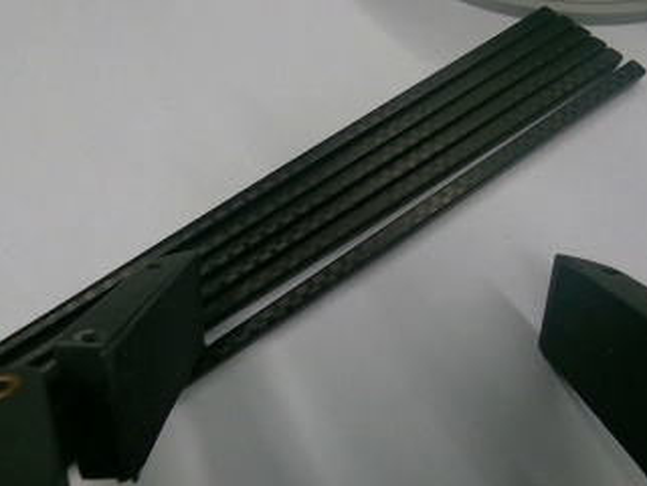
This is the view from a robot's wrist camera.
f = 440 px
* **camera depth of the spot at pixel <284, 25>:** 15.6 centimetres
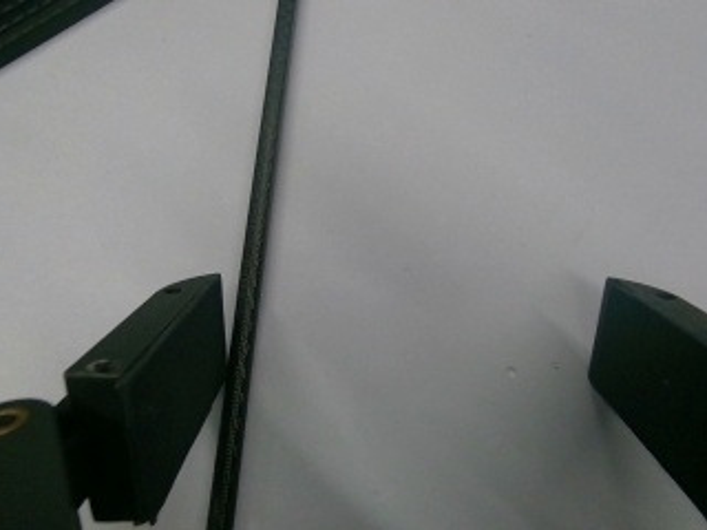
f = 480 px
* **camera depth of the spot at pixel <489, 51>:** 13.9 centimetres
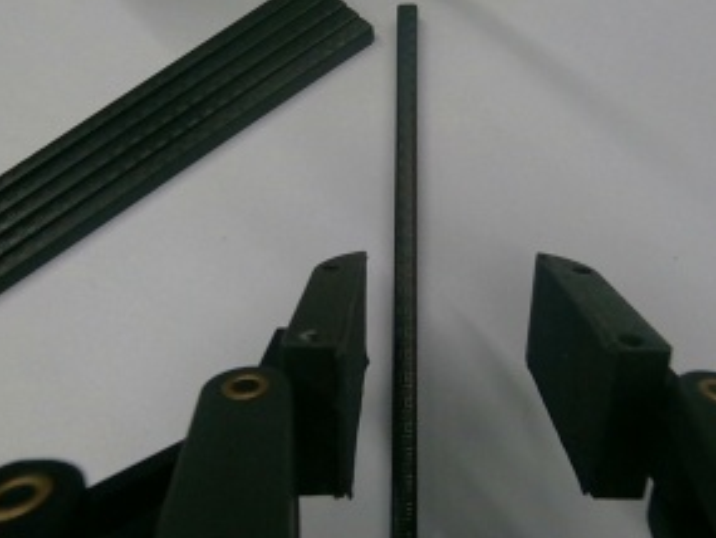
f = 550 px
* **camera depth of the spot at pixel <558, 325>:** 8.3 centimetres
